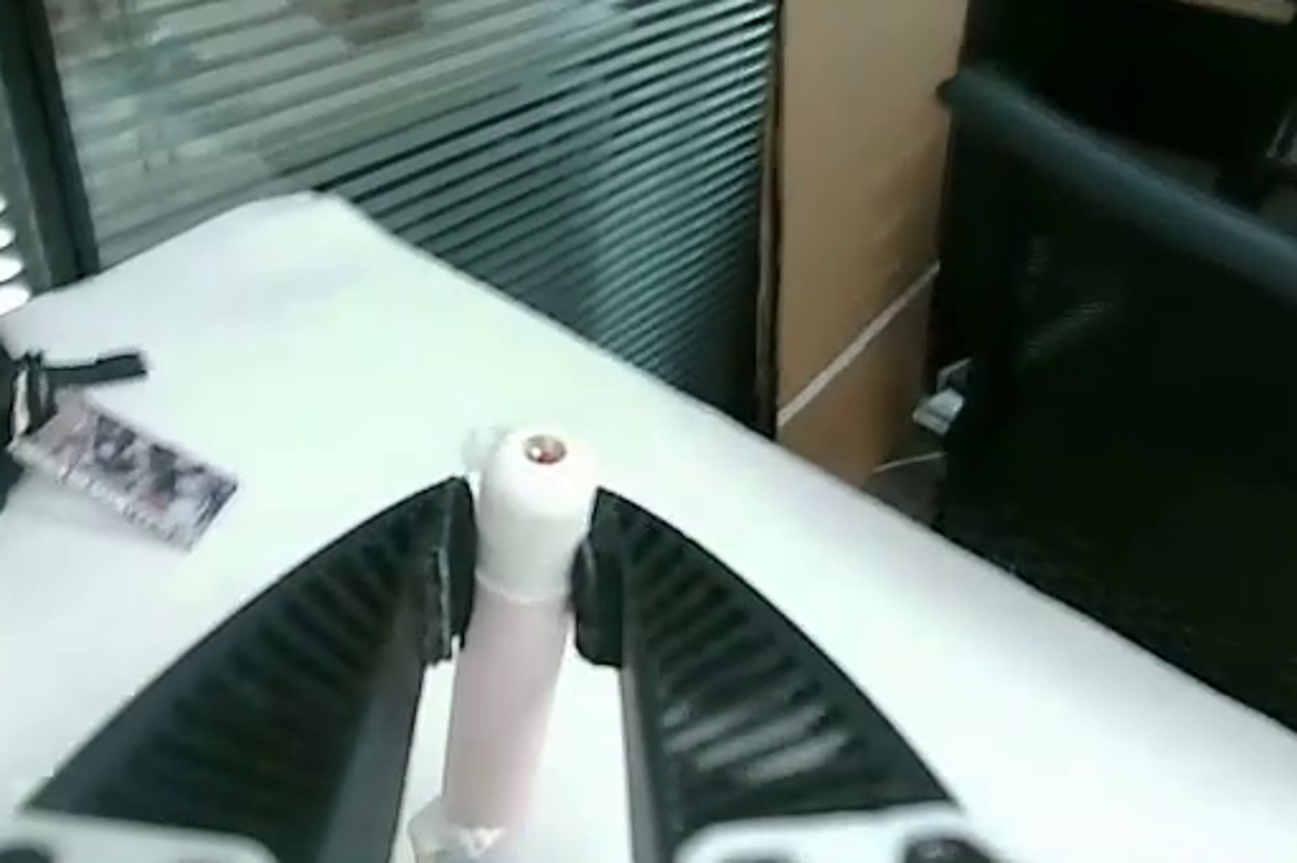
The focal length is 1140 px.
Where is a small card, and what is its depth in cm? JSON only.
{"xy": [161, 488], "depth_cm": 57.5}
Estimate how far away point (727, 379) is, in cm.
154.5
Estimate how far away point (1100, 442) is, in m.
0.673
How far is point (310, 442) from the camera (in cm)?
62.9
